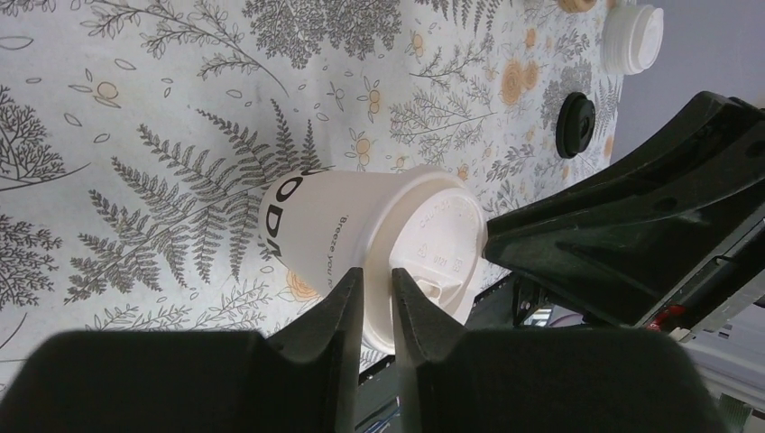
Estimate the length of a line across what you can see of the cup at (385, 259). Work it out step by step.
Real size ~ 10.7 cm
Edges: (282, 263), (480, 257)
Apparent size = sqrt((480 - 282)**2 + (263 - 257)**2) = 198 px
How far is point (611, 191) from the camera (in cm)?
18.6
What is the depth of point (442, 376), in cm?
4.5
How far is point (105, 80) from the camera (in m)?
0.172
